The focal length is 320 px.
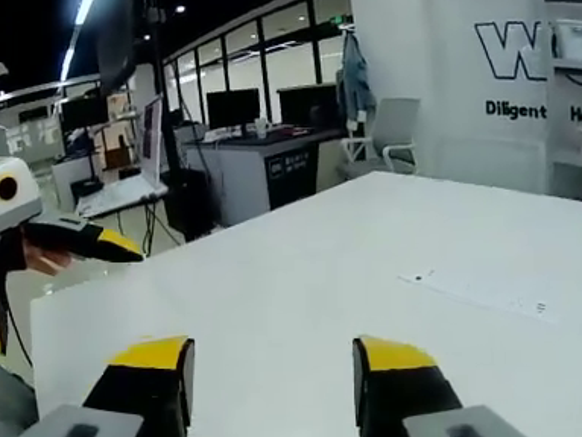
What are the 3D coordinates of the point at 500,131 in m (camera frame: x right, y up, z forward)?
(1.639, 0.626, 2.037)

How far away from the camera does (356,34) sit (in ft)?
7.668

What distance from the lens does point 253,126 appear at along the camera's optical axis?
2.928m

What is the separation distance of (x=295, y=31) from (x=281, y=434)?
4.170m

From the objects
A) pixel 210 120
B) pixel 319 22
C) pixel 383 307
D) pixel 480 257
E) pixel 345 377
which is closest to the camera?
pixel 345 377

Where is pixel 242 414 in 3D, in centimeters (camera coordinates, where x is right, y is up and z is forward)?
(-4.7, -21.3, 29.7)

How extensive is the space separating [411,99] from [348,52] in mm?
616

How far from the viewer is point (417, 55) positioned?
2.091 meters

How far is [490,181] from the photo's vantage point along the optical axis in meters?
0.986

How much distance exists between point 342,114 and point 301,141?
50.1 cm

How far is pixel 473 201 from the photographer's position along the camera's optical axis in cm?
79.6

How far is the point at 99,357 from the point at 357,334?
1.192 ft

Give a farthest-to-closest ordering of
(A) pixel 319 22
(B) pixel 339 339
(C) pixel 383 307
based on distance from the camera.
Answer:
(A) pixel 319 22 → (C) pixel 383 307 → (B) pixel 339 339

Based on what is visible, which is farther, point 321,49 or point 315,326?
point 321,49

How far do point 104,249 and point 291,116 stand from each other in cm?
348.6

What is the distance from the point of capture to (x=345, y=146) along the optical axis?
8.108 ft

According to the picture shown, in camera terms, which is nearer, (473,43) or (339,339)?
(339,339)

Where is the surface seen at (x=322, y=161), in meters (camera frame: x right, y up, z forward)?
(0.257, 0.449, 2.519)

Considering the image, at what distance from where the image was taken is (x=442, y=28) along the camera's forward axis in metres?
1.969

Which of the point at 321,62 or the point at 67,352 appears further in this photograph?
the point at 321,62

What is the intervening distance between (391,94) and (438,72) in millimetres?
436

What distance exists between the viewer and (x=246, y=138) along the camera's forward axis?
97.44 inches

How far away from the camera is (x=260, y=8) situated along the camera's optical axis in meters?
3.478
